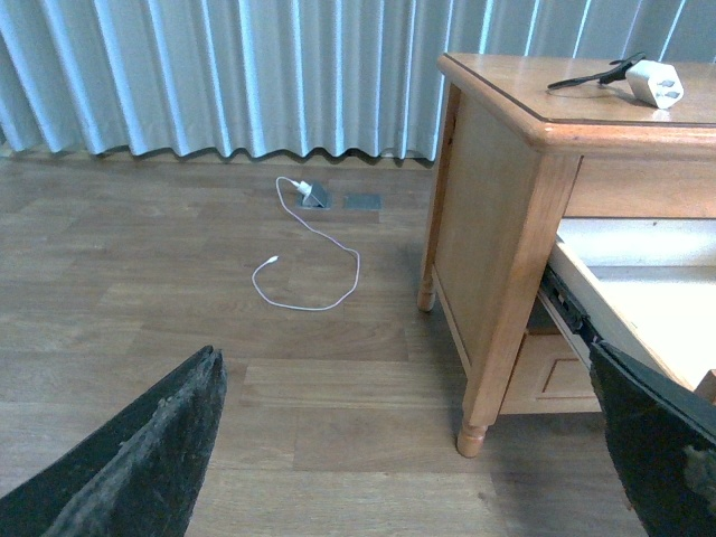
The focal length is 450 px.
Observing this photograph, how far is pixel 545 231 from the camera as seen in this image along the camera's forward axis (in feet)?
1.474

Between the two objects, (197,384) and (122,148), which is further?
(122,148)

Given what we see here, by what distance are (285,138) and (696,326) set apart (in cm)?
158.1

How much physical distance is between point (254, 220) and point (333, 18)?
776 mm

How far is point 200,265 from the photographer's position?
1.155 metres

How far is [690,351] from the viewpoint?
1.468ft

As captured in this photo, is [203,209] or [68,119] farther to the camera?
[68,119]

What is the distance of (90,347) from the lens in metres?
0.892

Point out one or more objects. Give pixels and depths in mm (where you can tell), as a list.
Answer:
- tabletop [536, 94]
- charger [656, 85]: 426 mm

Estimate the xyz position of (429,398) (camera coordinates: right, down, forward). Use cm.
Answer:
(12.7, 22.2, 79.6)

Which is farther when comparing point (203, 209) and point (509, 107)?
point (203, 209)

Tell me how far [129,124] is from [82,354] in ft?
3.762

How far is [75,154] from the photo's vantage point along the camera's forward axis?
1.873m

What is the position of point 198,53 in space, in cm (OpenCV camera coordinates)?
(-56.8, -79.1, 158.2)

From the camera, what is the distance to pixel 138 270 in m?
1.133

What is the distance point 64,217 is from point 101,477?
5.229 feet

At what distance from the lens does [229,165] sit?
71.21 inches

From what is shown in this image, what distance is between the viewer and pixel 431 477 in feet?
2.193
